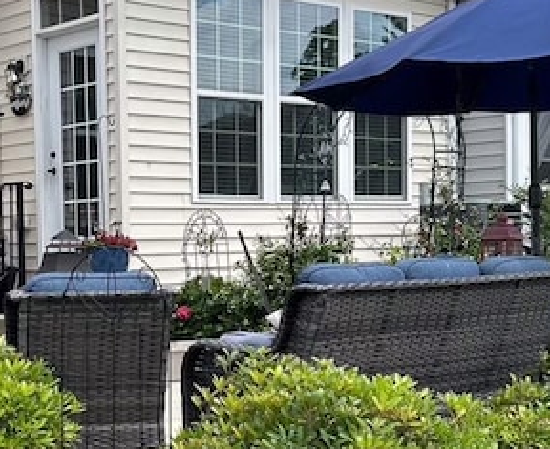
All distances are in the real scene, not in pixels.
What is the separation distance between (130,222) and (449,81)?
2.65m

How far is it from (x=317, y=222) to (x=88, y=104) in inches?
87.0

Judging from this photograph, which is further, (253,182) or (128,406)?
(253,182)

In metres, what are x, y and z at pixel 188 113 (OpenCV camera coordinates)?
(-0.67, -0.86, 8.38)

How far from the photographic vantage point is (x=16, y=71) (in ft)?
29.0

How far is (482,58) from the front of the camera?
4.79 metres

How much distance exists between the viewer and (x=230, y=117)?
28.7ft

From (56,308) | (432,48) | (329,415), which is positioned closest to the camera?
(329,415)

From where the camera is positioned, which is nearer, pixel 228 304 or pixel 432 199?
pixel 228 304

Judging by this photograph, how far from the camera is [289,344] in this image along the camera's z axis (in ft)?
13.1

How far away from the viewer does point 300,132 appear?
30.1ft

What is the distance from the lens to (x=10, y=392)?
3.27m

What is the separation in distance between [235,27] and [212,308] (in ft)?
7.61

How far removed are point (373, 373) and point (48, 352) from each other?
1248mm

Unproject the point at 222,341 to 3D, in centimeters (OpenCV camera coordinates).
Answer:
(-22, 49, 457)

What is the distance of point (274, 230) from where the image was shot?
899 cm

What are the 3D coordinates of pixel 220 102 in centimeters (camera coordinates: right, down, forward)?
(-44, -98, 866)

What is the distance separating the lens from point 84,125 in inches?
334

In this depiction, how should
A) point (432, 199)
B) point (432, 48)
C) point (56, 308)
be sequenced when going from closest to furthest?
point (56, 308) → point (432, 48) → point (432, 199)

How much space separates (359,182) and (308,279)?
5.58 metres

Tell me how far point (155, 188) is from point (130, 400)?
4151 millimetres

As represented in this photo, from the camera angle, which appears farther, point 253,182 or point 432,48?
point 253,182

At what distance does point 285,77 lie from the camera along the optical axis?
29.8 feet
